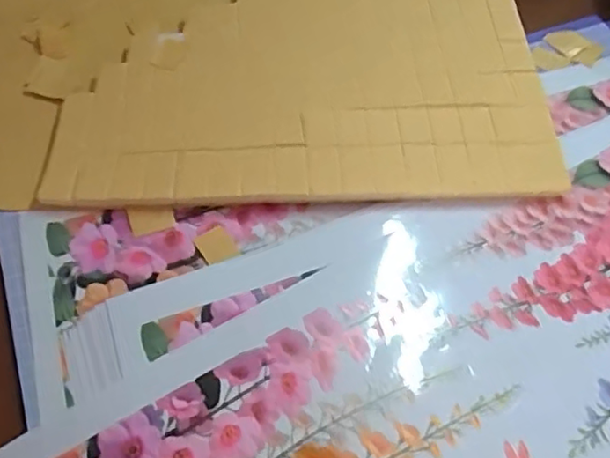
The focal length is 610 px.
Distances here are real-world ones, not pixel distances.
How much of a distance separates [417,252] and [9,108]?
0.710 feet

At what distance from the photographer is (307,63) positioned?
304 millimetres

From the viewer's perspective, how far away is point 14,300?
0.251 metres

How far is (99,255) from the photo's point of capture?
265mm

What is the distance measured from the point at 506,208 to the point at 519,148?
0.095 feet

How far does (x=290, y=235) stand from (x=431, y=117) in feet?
0.295

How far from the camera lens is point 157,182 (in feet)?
0.884

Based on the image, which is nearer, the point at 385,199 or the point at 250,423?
the point at 250,423

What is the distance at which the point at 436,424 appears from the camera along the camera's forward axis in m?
0.243

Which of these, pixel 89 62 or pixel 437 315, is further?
pixel 89 62

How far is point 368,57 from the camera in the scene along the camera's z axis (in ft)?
1.013

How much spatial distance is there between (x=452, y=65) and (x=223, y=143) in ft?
0.408

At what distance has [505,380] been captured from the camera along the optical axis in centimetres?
25.4

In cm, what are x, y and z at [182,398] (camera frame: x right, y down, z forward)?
(-4.8, 6.4, 23.7)

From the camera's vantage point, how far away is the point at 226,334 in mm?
249

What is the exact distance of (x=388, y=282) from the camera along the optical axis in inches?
10.50

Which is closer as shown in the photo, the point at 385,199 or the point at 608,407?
the point at 608,407

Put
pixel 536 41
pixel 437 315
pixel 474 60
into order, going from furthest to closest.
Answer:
pixel 536 41 > pixel 474 60 > pixel 437 315

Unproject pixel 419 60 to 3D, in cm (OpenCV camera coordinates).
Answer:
(5.8, -8.7, 30.8)

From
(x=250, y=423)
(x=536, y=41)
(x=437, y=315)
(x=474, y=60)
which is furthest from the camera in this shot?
(x=536, y=41)

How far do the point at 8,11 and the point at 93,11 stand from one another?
48mm

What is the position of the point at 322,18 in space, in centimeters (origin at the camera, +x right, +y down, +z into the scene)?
(0.9, -11.3, 31.8)

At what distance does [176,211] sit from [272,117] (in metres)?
0.064
